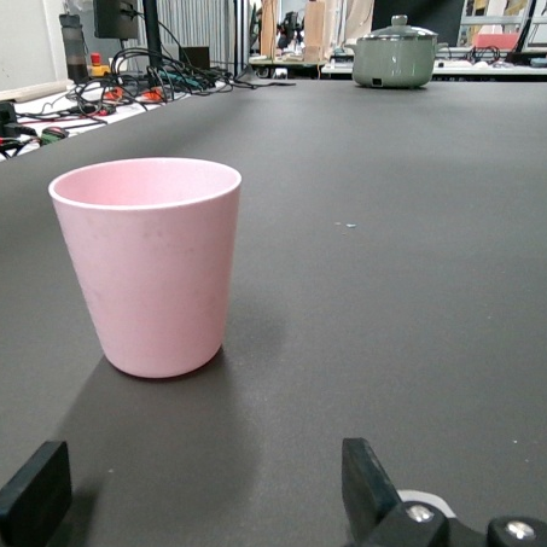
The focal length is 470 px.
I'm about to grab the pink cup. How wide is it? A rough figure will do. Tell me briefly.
Edge to edge, the pink cup spans 6 cm.
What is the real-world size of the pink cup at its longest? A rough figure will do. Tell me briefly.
The span of the pink cup along its longest direction is 10 cm.
